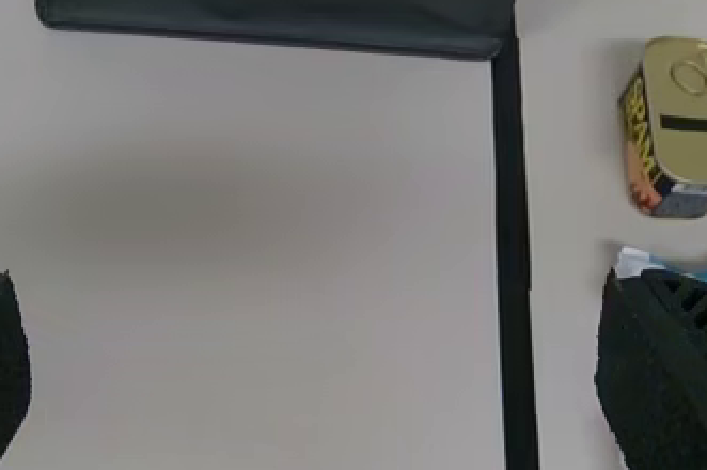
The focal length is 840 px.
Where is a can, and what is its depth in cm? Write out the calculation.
Position in the image: (686, 157)
Opposite edges: (675, 38), (694, 216)
Apparent size = sqrt((694 - 675)^2 + (216 - 38)^2) = 179 px
Actual size: about 10.6 cm
Depth = focal length * actual size / apparent size = 840 * 10.6 / 179 = 49.7 cm
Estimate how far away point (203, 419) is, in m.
0.429
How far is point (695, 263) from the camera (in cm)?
48.8
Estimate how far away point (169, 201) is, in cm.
47.9
